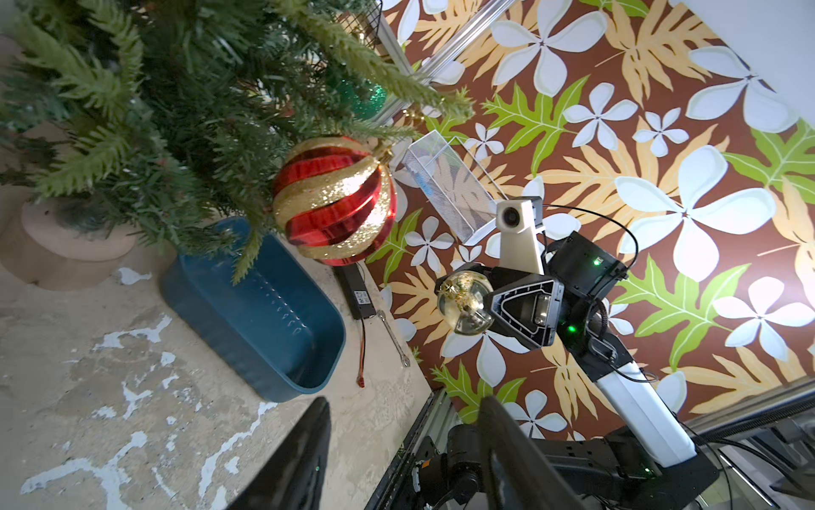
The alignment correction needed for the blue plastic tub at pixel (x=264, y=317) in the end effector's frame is 22 cm to the left and 19 cm down.
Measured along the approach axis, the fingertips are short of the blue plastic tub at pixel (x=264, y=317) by 28 cm.
